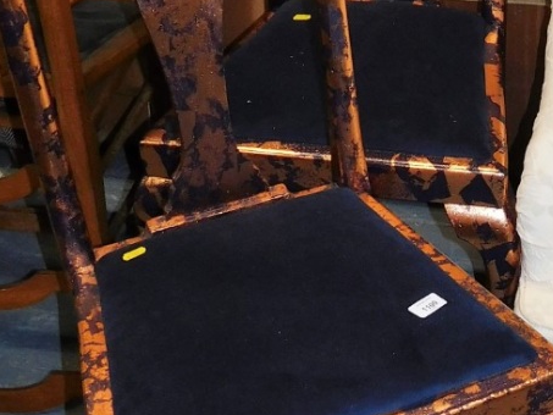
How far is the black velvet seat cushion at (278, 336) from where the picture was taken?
About 1.61 m from the camera.
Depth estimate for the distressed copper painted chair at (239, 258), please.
About 1.69 m from the camera.
